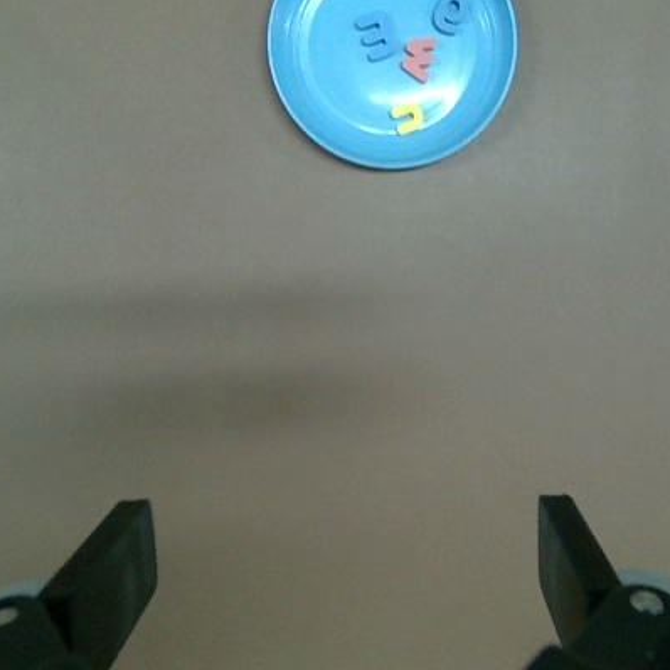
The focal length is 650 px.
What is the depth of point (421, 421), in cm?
56.3
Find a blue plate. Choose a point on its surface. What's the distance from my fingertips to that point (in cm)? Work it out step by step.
Where the fingertips would meet: pixel (347, 505), depth: about 16.4 cm
Blue plate: pixel (393, 29), depth: about 53.1 cm
Ahead = object depth - fingertip depth = 53.1 - 16.4 = 36.7 cm
Right of the fingertips: about 1.3 cm
Down from the fingertips: about -25.5 cm
Total distance = sqrt(ahead^2 + right^2 + down^2) = sqrt(36.7^2 + 1.3^2 + (-25.5)^2) = 44.7 cm
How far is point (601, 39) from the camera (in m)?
0.539
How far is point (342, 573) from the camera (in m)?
0.573
